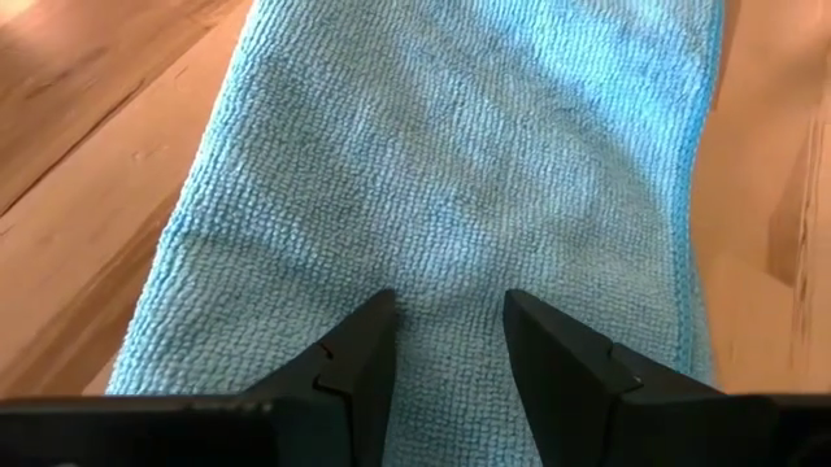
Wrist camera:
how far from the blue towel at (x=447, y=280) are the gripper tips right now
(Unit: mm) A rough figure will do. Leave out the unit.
11
